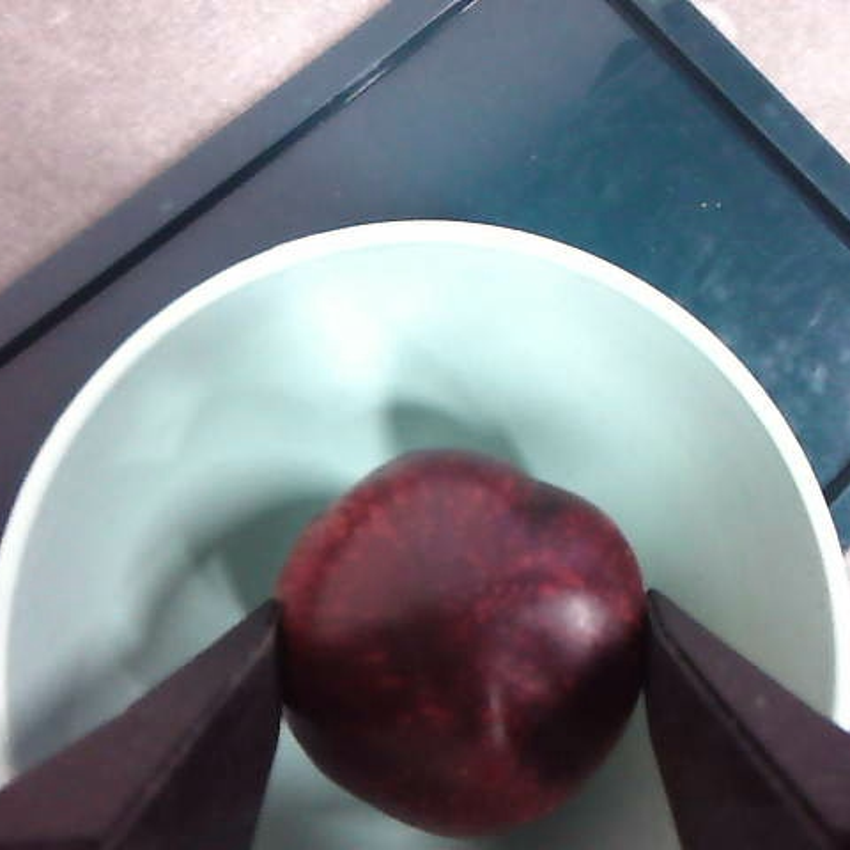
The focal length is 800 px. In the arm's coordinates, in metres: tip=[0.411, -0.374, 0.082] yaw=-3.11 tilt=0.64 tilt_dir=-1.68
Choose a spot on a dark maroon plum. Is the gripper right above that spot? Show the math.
Dark maroon plum: pixel (464, 693)
Going straight down, the gripper lands at: (473, 619)
Offset right in the picture ~ -0.003 m
Offset up in the picture ~ -0.010 m
Picture right, in the arm's axes = (cos(yaw), sin(yaw)) = (cos(-3.11), sin(-3.11)) = (-1.000, -0.032)
Picture up, in the arm's axes = (-sin(yaw), cos(yaw)) = (0.032, -1.000)
Move = offset right * picture right + offset up * picture up = -0.003 * (-1.000, -0.032) + (-0.010) * (0.032, -1.000) = (0.003, 0.010) m
New position = tip + move = (0.411, -0.374) + (0.003, 0.010) = (0.414, -0.364) m
Distance to move = sqrt(0.003**2 + 0.010**2) = 0.010 m
Lined up (within 0.02 m)? 0.010 < 0.02, so yes
